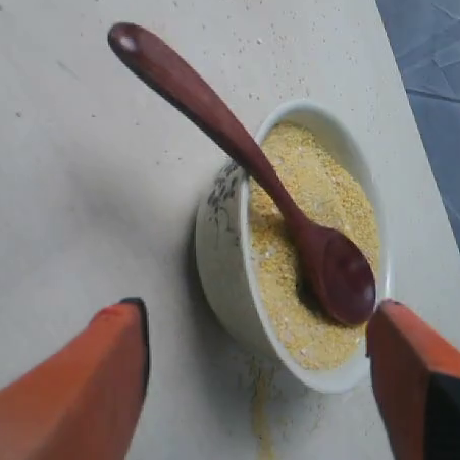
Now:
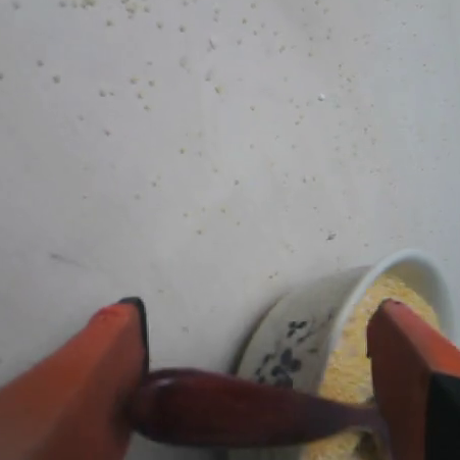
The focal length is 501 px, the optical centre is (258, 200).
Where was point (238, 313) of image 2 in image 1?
[199, 174]
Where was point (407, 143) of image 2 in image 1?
[340, 108]
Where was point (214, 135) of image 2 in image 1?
[176, 33]
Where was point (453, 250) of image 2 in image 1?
[397, 218]
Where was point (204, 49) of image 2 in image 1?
out of view
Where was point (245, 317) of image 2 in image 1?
[206, 180]
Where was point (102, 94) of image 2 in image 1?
out of view
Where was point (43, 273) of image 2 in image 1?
[51, 72]
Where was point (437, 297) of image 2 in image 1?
[358, 167]
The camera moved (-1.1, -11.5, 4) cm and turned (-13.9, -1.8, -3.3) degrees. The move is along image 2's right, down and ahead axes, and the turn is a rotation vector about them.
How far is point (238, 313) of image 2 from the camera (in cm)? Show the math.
Match in image 1: (199, 174)
Lens distortion: small
Corrected for the turn = (199, 174) rotated by (13.9, 1.8, 3.3) degrees = (218, 45)
Shift in y = 45 - 313 = -268 px
Pixels from centre = 45 - 200 = -155 px
Depth = (focal length × move down - pixels from centre × move ahead) / shift = (501 × (-11.5) - (-155) × 4) / (-268) = (-5761.5 - (-620)) / (-268) = -5141.5 / (-268) = 19.2 cm
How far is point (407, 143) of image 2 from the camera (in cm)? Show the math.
Match in image 1: (340, 108)
Lens distortion: small
Corrected for the turn = (340, 108) rotated by (13.9, 1.8, 3.3) degrees = (373, -21)
Shift in y = -21 - 143 = -164 px
Pixels from centre = -21 - 200 = -221 px
Depth = (focal length × move down - pixels from centre × move ahead) / shift = (501 × (-11.5) - (-221) × 4) / (-164) = (-5761.5 - (-884)) / (-164) = -4877.5 / (-164) = 29.7 cm
